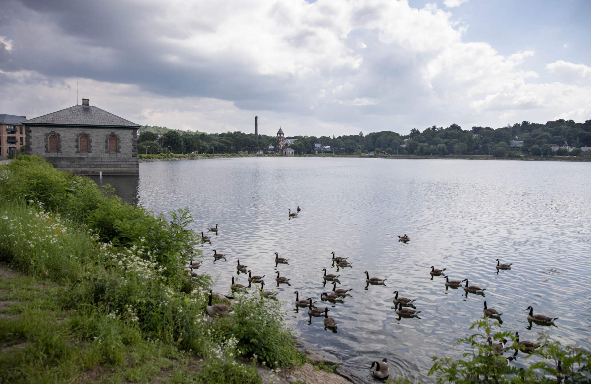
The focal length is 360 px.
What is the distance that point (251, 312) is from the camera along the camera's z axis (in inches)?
313

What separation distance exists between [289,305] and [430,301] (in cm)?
495

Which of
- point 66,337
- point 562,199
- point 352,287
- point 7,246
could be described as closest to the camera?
point 66,337

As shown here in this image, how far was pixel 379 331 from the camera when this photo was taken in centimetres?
1048

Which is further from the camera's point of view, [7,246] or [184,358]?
[7,246]

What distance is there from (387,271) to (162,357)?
1134 cm

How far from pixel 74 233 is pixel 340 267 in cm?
1031

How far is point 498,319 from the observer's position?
1127 cm

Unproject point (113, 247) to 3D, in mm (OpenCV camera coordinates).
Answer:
(-5861, 1795, 11594)

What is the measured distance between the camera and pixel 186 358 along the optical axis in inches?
264

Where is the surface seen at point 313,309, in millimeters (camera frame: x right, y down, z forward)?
(577, 3707, 11359)

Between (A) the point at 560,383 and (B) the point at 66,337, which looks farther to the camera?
(B) the point at 66,337

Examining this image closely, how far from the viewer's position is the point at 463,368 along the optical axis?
802cm

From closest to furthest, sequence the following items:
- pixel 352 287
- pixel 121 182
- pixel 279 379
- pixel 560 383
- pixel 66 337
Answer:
1. pixel 560 383
2. pixel 66 337
3. pixel 279 379
4. pixel 352 287
5. pixel 121 182

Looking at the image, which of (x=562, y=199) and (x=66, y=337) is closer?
(x=66, y=337)

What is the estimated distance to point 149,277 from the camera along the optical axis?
8.44 meters

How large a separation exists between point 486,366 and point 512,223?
80.8 ft

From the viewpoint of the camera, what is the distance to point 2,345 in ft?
18.4

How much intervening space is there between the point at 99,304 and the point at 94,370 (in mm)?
1709

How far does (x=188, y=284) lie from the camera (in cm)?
1139

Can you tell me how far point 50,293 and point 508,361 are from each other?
10.8m

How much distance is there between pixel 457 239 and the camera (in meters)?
21.2

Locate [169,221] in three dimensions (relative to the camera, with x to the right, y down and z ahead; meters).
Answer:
(-8.40, 1.96, 24.09)
